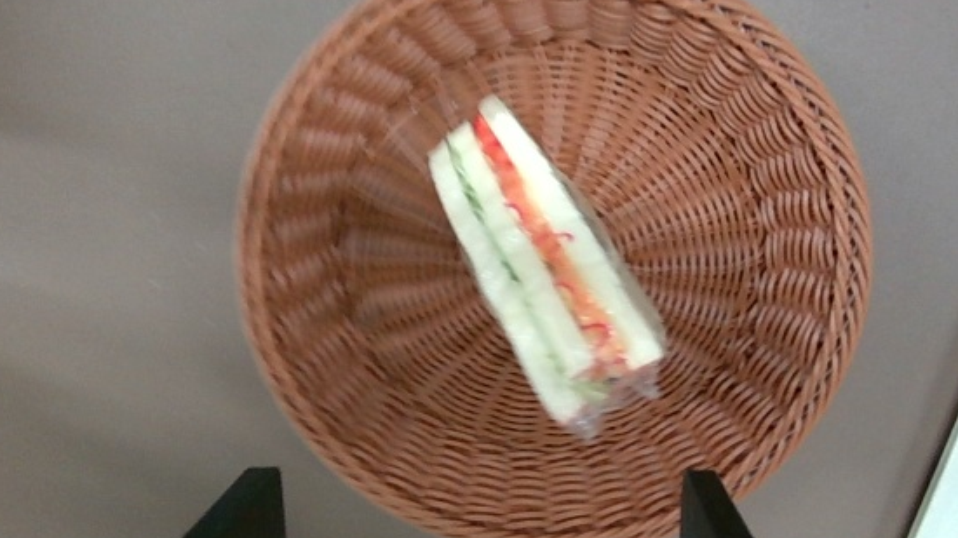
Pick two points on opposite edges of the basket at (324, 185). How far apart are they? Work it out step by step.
Physical size ≈ 28.8 cm
Edge pixels: (264, 369), (844, 130)
Apparent size = √((844 - 264)² + (369 - 130)²) = 627 px
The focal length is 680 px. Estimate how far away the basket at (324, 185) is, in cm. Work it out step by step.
Distance = focal length × physical size / apparent size = 680 × 28.8 / 627 = 31.2 cm
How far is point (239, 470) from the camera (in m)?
0.401
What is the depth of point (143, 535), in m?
0.413
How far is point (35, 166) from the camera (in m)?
0.362
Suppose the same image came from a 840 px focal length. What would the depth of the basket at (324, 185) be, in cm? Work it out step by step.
Distance = focal length × physical size / apparent size = 840 × 28.8 / 627 = 38.6 cm
